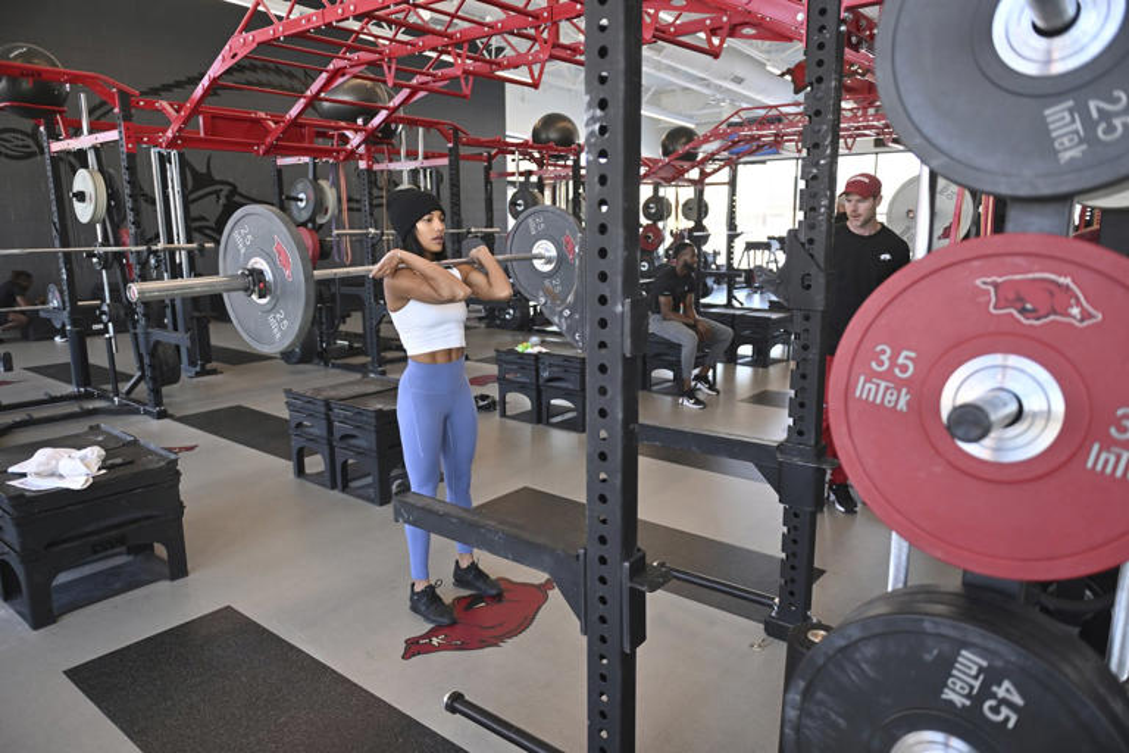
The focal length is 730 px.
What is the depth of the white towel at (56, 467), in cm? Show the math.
Opposite edges: (7, 471), (102, 467)
Physical size ≈ 30.3 cm
Apparent size = √((102 - 7)² + (471 - 467)²) = 95 px
Distance = focal length × physical size / apparent size = 730 × 30.3 / 95 = 232.8 cm
